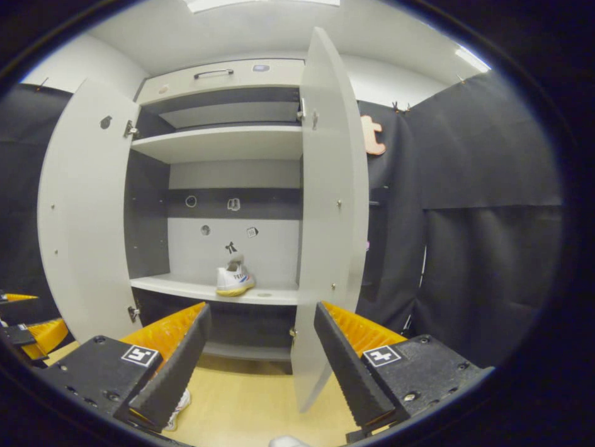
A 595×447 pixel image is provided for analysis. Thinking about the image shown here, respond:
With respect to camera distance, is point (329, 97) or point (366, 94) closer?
point (329, 97)

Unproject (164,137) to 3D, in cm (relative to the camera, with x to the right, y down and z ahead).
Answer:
(-32.4, -25.7, 38.6)

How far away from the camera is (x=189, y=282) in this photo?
52.0cm

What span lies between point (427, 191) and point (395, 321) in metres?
0.87

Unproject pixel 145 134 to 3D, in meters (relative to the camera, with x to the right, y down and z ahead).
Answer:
(-0.444, -0.318, 0.425)

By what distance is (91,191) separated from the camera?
25.6cm

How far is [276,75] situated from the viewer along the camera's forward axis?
15.47 inches

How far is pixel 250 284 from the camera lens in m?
0.54

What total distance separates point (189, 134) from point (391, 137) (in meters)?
1.03

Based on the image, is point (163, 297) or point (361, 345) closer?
point (361, 345)

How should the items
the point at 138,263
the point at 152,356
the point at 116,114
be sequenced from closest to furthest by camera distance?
1. the point at 152,356
2. the point at 116,114
3. the point at 138,263

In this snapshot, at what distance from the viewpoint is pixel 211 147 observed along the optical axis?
51.4 cm

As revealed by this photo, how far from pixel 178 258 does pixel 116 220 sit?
356 millimetres

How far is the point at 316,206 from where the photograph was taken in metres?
0.31

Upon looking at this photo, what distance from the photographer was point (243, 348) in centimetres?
45.3

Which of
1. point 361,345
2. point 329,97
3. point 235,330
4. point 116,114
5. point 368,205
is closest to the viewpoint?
point 361,345

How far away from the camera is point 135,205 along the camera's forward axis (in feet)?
1.45

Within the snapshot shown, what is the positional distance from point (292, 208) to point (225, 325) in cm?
51.3

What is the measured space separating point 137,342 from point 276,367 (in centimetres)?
62.5

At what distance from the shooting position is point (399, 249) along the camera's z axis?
996mm

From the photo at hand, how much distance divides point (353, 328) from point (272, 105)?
2.126 ft

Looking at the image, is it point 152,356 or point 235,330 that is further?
point 235,330

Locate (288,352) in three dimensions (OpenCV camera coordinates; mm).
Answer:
(-8, 403, 452)
